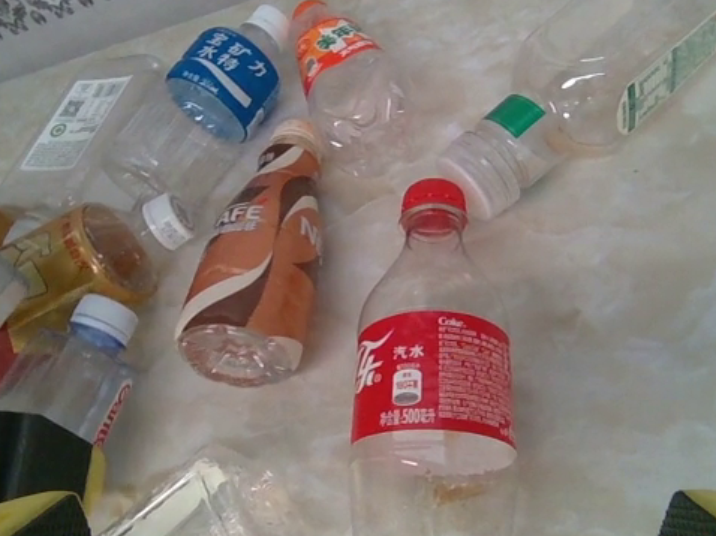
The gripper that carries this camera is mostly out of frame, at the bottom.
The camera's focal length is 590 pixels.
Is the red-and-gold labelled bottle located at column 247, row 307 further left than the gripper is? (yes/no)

yes

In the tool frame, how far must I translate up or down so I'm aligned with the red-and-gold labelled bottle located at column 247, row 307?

Go 0.044 meters down.

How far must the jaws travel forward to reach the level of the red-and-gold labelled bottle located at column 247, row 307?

Close to 0.163 meters.

